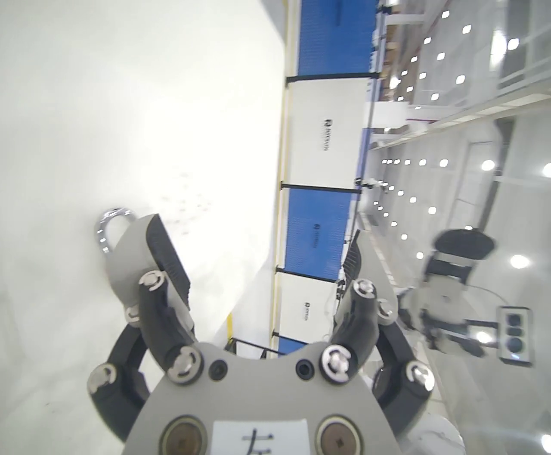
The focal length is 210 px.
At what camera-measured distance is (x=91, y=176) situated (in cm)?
14.4

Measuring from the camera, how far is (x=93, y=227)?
5.96 inches

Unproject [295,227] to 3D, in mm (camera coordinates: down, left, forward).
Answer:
(-8, -461, 3418)

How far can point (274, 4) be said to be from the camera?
2020 millimetres

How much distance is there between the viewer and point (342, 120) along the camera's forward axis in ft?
8.653

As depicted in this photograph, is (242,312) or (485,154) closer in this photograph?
(242,312)

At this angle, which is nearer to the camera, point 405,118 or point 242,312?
point 242,312

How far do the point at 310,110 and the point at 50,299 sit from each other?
10.327 feet

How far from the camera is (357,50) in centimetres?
230.9

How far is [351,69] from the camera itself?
7.895ft

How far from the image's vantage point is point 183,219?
0.247 meters

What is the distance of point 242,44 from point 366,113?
2.815m

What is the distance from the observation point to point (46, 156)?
0.117 m

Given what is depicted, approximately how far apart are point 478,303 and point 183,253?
26.765 feet

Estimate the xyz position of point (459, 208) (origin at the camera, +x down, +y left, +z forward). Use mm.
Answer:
(-746, -7224, 7374)

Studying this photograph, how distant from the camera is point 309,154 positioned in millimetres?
2933

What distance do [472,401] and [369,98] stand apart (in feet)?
28.246

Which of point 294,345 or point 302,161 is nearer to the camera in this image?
point 302,161

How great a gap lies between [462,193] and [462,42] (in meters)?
5.352

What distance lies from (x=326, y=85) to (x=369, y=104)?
0.589 meters

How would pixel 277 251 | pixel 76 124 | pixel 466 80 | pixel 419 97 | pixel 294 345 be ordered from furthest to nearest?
pixel 419 97 → pixel 466 80 → pixel 294 345 → pixel 277 251 → pixel 76 124

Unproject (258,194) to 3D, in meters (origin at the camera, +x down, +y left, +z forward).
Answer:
(-0.081, 0.022, 0.495)

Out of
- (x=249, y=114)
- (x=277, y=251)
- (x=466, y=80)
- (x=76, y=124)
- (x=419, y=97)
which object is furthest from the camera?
(x=419, y=97)
